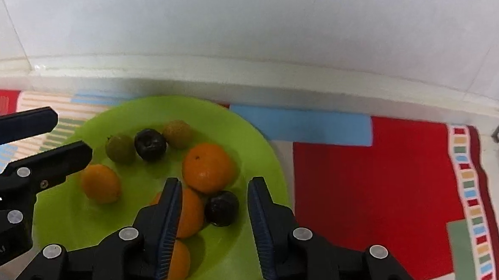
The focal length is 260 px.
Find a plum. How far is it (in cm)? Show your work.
Location: (221, 207)
Edges: (204, 209), (238, 209)
Apparent size = 238 - 204 = 34 px
Real size ~ 2.5 cm
Depth = focal length * real size / apparent size = 260 * 2.5 / 34 = 19.1 cm
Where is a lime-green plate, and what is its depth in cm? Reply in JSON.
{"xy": [253, 137], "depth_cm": 23.2}
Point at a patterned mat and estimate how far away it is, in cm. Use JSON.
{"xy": [379, 184], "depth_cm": 20.7}
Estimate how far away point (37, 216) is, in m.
0.17
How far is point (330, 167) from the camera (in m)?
0.23
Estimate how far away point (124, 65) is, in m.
0.27
